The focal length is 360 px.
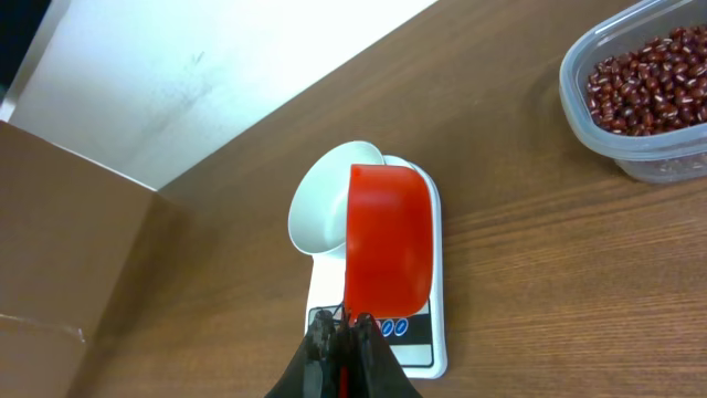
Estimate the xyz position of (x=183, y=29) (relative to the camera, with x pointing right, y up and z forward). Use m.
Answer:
(-0.290, 0.294, 0.619)

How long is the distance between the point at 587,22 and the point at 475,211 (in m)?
0.22

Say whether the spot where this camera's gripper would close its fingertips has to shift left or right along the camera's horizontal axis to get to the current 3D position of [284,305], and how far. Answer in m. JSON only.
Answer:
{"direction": "left", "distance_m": 0.081}

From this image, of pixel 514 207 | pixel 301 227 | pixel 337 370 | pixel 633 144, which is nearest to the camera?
pixel 337 370

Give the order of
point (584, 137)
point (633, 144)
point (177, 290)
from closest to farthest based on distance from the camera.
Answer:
point (633, 144)
point (584, 137)
point (177, 290)

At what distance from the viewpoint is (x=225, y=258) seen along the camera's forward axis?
595 mm

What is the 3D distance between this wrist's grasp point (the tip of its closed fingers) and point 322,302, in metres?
0.29

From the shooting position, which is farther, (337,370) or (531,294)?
(531,294)

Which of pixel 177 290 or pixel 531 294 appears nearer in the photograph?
pixel 531 294

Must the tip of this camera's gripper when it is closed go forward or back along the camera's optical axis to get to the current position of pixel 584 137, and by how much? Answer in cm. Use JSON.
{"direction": "forward", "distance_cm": 13.0}

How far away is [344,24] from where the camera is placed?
0.59m

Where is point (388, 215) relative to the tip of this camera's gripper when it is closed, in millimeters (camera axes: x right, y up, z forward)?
(11, 30, 12)

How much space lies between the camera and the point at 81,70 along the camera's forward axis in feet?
2.31

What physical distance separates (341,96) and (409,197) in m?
0.52

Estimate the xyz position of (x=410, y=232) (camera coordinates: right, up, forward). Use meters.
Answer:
(0.018, -0.010, 0.107)

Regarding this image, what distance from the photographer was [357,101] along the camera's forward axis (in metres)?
0.56

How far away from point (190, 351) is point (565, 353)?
498 millimetres

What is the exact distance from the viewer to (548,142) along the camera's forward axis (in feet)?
1.04

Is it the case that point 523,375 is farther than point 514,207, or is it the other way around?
point 514,207

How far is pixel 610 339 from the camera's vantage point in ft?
0.74

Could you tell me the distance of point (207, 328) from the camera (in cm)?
53.1

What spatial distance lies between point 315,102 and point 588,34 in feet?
1.53

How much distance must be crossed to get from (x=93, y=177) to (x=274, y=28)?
0.69 m

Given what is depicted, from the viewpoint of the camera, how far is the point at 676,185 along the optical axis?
0.24 m

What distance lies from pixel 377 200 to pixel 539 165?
259 millimetres

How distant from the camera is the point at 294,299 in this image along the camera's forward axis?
436 millimetres

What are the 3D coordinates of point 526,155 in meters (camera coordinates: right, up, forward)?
(0.160, 0.039, 0.325)
